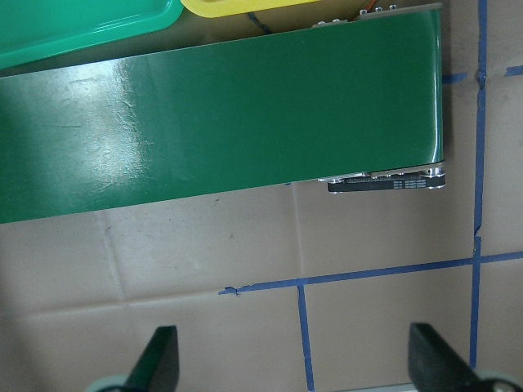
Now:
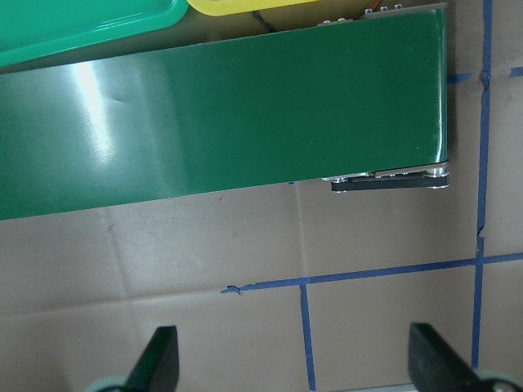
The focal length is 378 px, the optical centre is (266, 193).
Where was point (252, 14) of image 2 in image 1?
[247, 15]
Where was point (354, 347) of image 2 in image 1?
[352, 347]
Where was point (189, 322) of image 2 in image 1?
[188, 323]
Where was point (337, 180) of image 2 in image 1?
[333, 181]
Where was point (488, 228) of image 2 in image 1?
[484, 227]
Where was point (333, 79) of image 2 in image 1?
[329, 80]
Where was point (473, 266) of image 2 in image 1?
[470, 266]
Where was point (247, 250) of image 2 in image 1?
[244, 251]
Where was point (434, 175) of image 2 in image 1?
[430, 175]
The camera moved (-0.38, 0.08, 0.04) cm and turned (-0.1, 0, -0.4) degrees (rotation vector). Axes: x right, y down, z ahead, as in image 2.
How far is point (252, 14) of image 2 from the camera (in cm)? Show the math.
Match in image 1: (247, 15)
Lens distortion: small
Corrected for the turn = (247, 15) rotated by (0.1, 0, 0.4) degrees = (248, 14)
Parallax in x = 248 - 252 = -4 px, too small to triangulate
Estimated depth ~ 42.1 cm
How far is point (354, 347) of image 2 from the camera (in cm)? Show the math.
Match in image 1: (352, 347)
Lens distortion: small
Corrected for the turn = (352, 347) rotated by (0.1, 0, 0.4) degrees = (351, 347)
Parallax in x = 351 - 354 = -3 px, too small to triangulate
Estimated depth ~ 54.8 cm
